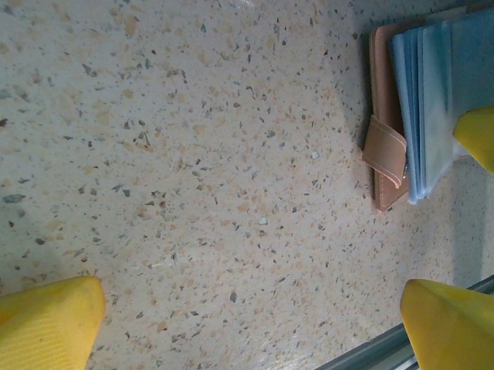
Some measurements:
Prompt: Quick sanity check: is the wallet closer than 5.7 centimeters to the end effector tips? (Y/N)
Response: N

